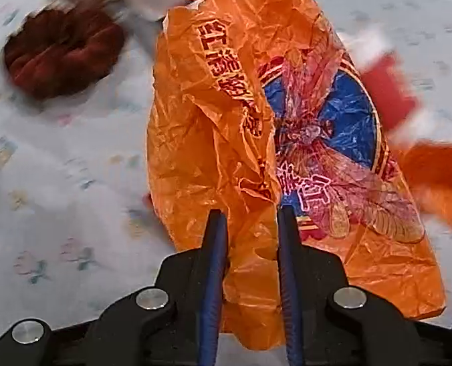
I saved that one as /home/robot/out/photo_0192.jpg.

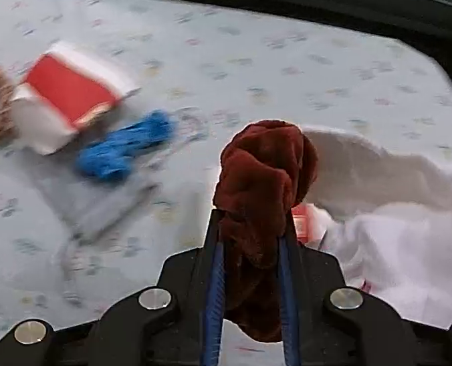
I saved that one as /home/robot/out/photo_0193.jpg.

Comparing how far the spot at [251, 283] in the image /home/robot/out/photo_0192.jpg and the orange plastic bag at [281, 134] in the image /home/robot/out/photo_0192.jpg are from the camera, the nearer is the spot at [251, 283] in the image /home/robot/out/photo_0192.jpg.
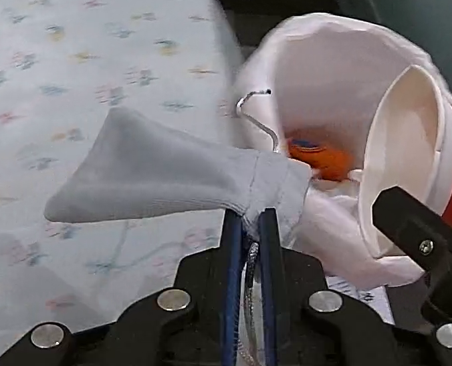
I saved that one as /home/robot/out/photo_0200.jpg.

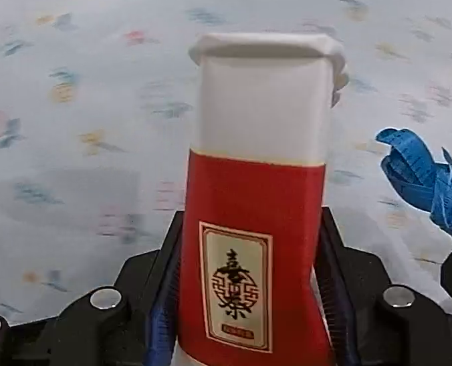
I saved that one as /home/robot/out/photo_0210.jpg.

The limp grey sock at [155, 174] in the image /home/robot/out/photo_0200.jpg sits 12.9 cm from the camera.
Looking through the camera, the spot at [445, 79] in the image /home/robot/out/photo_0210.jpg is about 25.3 cm away.
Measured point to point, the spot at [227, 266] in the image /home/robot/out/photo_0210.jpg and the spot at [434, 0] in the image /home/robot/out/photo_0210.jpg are 29.2 cm apart.
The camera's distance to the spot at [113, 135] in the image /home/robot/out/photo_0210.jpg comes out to 19.6 cm.
